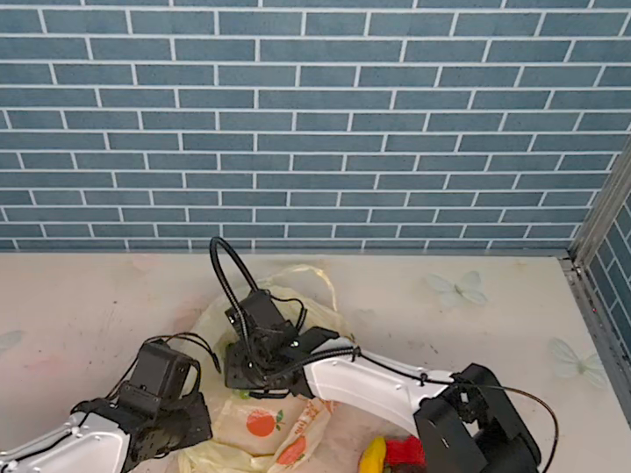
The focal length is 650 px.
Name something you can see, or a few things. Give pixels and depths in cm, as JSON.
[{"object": "yellowish plastic fruit-print bag", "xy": [255, 444], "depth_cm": 98.2}]
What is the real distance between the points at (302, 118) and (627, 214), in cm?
61.1
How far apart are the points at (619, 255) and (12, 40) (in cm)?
108.0
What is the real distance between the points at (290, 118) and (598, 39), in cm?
46.5
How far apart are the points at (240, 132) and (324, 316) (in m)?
0.333
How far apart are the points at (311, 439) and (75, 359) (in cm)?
42.8
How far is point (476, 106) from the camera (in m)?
1.032
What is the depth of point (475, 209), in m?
1.199
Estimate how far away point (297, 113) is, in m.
1.038
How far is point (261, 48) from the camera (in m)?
0.958
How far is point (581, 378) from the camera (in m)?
1.065
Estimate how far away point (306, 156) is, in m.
1.098
